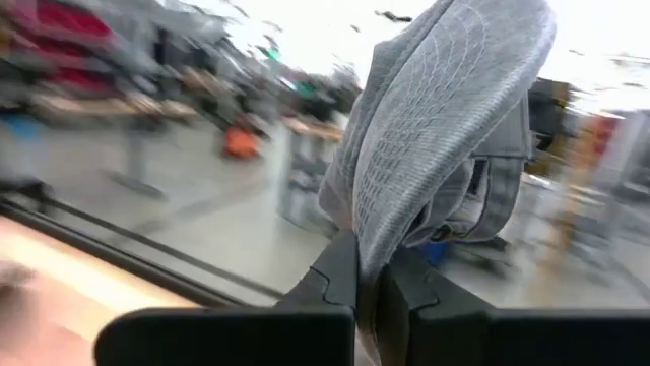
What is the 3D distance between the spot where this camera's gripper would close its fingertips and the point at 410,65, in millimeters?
63

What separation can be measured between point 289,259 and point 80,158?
251.7 centimetres

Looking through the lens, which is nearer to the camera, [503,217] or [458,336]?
[458,336]

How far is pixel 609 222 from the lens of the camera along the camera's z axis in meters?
3.578

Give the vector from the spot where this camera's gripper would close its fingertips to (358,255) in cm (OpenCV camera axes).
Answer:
(-0.3, -0.1, -2.6)

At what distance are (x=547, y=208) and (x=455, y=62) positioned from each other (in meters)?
3.872

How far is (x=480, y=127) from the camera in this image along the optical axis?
0.255 feet

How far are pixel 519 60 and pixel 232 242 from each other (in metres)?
2.379

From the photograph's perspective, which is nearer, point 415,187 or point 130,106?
point 415,187

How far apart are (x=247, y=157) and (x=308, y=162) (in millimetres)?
1809

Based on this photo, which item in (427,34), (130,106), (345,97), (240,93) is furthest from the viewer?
(240,93)

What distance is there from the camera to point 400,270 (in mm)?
72

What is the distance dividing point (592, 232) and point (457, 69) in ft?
14.348

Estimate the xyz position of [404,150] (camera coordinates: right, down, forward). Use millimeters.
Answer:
(22, -10, 92)

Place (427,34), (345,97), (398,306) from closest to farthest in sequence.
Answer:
(398,306)
(427,34)
(345,97)

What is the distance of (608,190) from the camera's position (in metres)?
3.455

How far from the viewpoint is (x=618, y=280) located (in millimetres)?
2921

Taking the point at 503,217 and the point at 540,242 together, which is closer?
the point at 503,217

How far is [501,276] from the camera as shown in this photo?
2.631m

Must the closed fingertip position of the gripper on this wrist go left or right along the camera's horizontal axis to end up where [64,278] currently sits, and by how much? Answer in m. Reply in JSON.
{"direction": "left", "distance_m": 0.378}

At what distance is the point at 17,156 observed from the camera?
291.6cm

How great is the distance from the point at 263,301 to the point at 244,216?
109.6 cm

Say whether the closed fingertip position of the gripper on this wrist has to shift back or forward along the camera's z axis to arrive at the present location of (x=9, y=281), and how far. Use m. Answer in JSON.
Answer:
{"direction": "forward", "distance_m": 0.306}

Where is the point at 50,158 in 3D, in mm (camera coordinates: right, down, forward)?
(-2617, -252, 3060)

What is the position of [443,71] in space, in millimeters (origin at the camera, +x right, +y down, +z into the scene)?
(35, -34, 98)

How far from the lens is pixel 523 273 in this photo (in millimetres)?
2722

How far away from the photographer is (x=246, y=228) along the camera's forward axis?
254.1 cm
